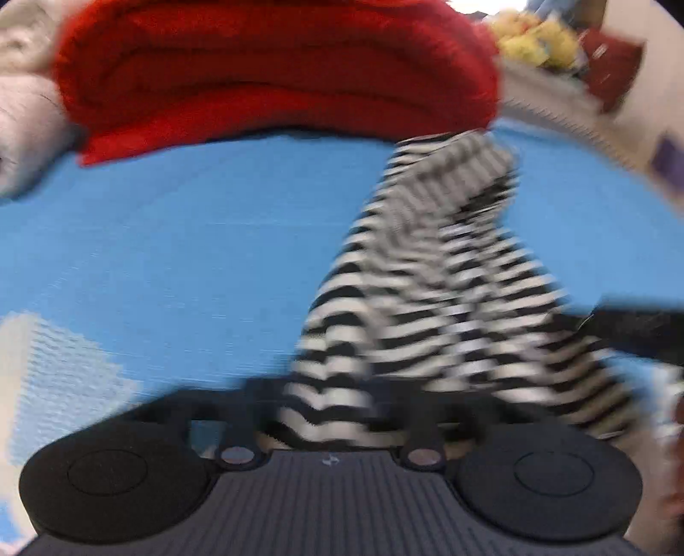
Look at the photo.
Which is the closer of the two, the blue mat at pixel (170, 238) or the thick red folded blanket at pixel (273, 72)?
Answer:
blue mat
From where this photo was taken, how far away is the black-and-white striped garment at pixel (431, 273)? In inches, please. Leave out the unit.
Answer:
7.1
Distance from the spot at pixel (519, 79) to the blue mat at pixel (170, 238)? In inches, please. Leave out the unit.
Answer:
40.5
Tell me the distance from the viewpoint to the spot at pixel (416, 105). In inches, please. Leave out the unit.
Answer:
13.1
